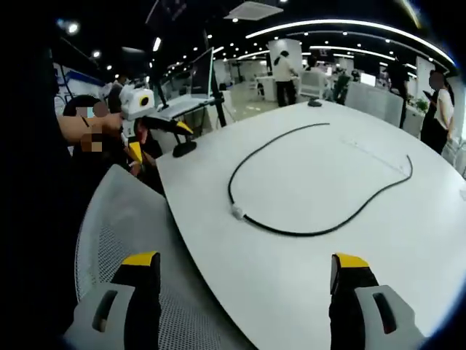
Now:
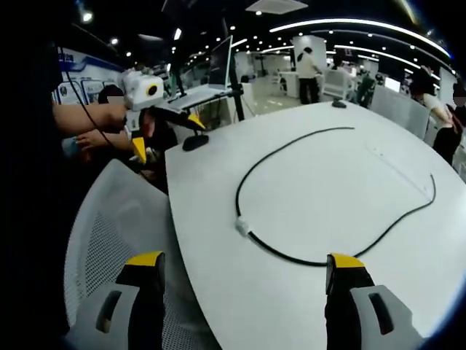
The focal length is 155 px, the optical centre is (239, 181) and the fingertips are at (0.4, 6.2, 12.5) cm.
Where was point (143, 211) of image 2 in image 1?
[146, 211]
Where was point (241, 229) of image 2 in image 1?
[236, 213]
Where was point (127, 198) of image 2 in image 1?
[130, 200]
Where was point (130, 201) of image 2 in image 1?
[133, 202]
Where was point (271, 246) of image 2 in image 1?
[265, 225]
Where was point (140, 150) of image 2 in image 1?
[136, 153]
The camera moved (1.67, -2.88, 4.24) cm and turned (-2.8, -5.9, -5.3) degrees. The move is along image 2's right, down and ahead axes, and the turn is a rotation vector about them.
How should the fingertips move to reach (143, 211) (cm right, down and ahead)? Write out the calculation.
Same point in image 1: (146, 211)
Lens distortion: significant, but it mostly cancels in the depth
Without the rotation = (146, 211) rotated by (2.8, 5.9, 5.3) degrees = (165, 194)
Disparity in x = 165 - 143 = 22 px
Pixels from centre = 165 - 239 = -74 px
Depth = (focal length · move right - pixels from centre · move ahead) / disparity = (155 · 1.67 - (-74) · 4.24) / 22 = (258.85 - (-313.76)) / 22 = 572.61 / 22 = 26.0 cm
Right of the camera ≈ -18.9 cm
Down from the camera ≈ 5.9 cm
Offset = (right, down, depth) - fingertips = (-18.9, 5.9, 26.0) - (0.4, 6.2, 12.5) = (-19.3, -0.3, 13.5) cm
Would the fingertips close on that exact spot? no
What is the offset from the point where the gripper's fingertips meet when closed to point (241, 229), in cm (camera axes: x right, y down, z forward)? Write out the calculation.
Same point in image 1: (236, 213)
Lens distortion: small
Without the rotation = (236, 213) rotated by (2.8, 5.9, 5.3) degrees = (249, 206)
Disparity in y = 206 - 229 = -23 px
Pixels from centre = 206 - 181 = 25 px
Depth = (focal length · move down - pixels from centre · move ahead) / disparity = (155 · (-2.88) - 25 · 4.24) / (-23) = (-446.4 - 106) / (-23) = -552.4 / (-23) = 24.0 cm
Right of the camera ≈ 0.3 cm
Down from the camera ≈ 7.7 cm
Offset = (right, down, depth) - fingertips = (0.3, 7.7, 24.0) - (0.4, 6.2, 12.5) = (-0.1, 1.5, 11.5) cm
Would the fingertips close on that exact spot? no
